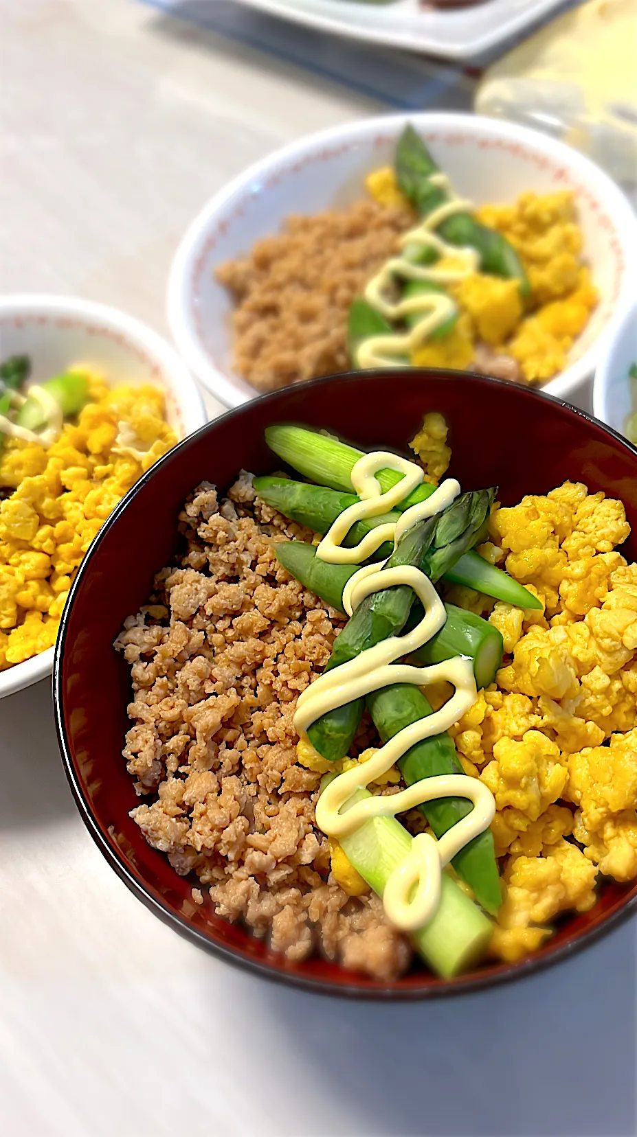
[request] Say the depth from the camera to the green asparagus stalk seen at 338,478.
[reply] 26.7 cm
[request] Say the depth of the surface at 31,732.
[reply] 29.3 cm
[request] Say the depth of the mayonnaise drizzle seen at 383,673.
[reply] 23.5 cm
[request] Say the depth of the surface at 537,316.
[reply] 34.9 cm
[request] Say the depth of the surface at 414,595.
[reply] 24.5 cm
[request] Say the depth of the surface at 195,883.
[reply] 24.1 cm
